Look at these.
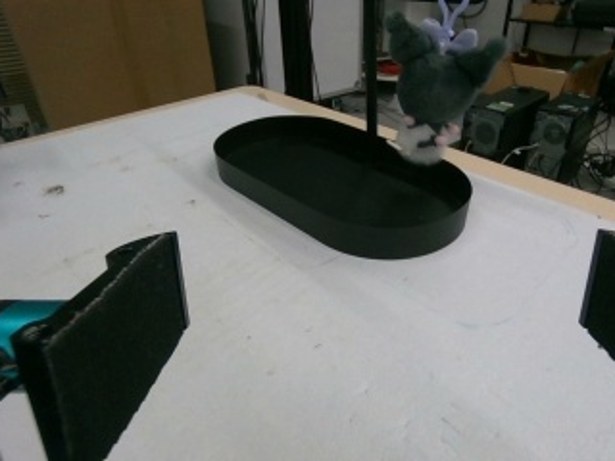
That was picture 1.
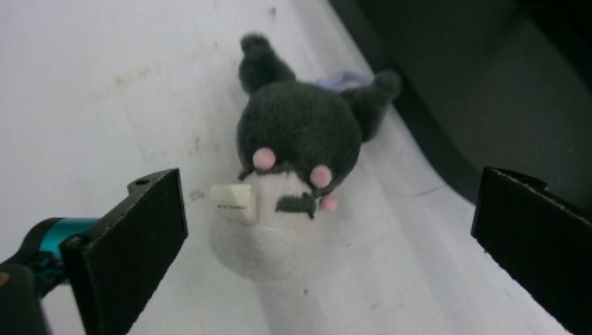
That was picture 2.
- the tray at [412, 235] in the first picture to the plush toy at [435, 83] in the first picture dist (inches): 4.8
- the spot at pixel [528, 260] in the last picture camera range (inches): 2.9
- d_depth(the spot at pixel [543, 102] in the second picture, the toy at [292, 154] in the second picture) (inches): 2.6
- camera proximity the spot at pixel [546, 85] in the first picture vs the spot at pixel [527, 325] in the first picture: spot at pixel [527, 325] in the first picture
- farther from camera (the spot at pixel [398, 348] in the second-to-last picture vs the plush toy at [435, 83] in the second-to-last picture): plush toy at [435, 83] in the second-to-last picture
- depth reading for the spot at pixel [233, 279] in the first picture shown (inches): 12.5
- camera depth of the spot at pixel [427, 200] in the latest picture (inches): 7.2
